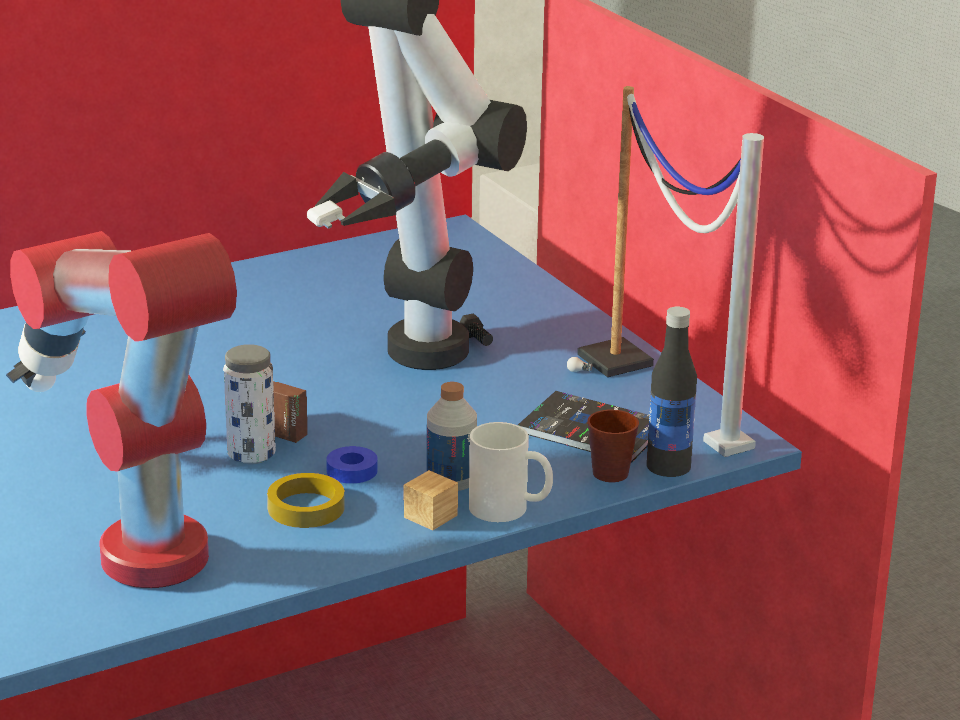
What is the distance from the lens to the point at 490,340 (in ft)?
10.31

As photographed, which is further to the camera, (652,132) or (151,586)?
(652,132)

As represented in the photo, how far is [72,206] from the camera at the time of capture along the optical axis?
323.7 cm

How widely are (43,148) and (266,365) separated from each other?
641 millimetres

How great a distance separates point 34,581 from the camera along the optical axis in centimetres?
256.0

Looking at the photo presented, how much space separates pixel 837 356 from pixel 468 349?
1.774 feet

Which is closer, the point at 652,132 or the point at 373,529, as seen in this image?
the point at 373,529

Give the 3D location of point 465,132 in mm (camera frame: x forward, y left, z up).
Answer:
(2846, 20, 308)

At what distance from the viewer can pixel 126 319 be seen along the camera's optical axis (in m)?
2.35

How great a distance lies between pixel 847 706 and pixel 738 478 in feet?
1.80

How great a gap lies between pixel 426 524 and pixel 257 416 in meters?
0.28

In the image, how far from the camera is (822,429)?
3.10 meters

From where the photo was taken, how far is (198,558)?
8.425ft

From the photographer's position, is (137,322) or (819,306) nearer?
(137,322)

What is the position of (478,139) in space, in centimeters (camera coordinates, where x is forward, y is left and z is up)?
(285.0, 0.2, 29.9)

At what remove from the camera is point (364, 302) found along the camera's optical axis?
3.29m

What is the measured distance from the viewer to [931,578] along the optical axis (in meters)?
4.14
